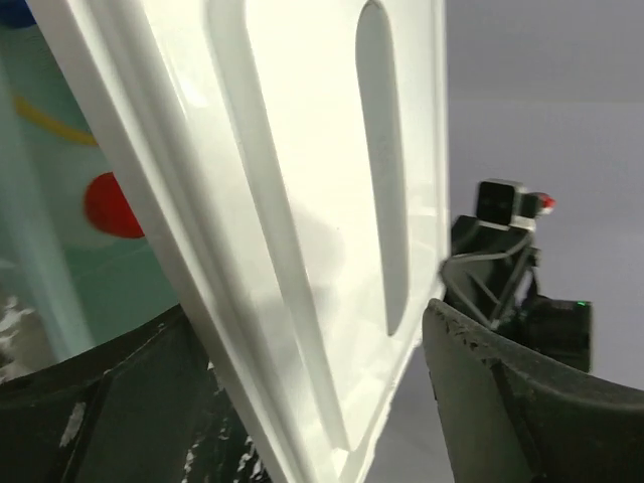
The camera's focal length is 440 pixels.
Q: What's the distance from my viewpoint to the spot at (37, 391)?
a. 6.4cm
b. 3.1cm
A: a.
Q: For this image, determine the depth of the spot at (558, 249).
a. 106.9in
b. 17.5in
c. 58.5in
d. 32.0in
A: d.
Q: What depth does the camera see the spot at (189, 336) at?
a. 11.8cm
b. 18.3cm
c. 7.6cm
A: a.
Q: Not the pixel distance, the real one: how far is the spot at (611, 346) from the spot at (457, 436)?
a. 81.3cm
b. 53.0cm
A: a.
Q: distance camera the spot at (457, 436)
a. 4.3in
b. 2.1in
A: a.
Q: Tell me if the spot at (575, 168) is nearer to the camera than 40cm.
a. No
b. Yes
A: a.
